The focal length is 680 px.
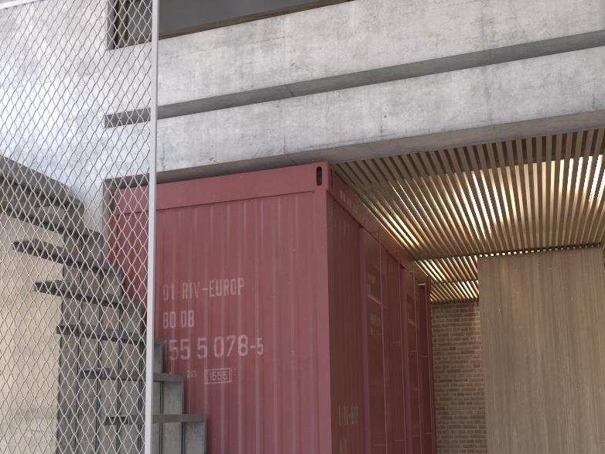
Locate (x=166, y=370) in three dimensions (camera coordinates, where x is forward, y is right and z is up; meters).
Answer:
(5.27, -1.06, -1.12)

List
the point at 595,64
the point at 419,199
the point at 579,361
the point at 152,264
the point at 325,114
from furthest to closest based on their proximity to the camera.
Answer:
the point at 579,361 > the point at 419,199 > the point at 325,114 > the point at 595,64 > the point at 152,264

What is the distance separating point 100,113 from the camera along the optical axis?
5942mm

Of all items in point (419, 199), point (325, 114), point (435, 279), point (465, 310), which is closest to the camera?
point (325, 114)

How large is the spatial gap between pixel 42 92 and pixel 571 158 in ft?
15.3

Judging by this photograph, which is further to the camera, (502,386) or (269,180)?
(502,386)

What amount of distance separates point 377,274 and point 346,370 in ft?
4.80

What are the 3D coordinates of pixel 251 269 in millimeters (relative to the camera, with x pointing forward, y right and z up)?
(5233, -387, -330)

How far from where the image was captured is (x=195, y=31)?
589 cm

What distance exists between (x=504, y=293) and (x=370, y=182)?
3164 millimetres

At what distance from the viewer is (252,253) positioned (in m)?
5.27

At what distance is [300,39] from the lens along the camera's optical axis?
17.9ft

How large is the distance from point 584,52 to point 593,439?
15.7ft

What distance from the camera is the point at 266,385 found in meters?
4.96

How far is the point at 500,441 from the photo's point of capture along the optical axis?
7765 millimetres

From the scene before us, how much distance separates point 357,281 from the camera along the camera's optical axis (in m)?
5.90

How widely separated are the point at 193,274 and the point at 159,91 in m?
1.54

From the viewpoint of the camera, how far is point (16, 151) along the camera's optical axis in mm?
6149

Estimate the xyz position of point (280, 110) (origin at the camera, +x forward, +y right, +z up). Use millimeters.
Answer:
(5353, -163, 874)

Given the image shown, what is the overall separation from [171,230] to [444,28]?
102 inches

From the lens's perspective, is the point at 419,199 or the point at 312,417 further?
the point at 419,199

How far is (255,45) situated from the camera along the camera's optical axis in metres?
5.58
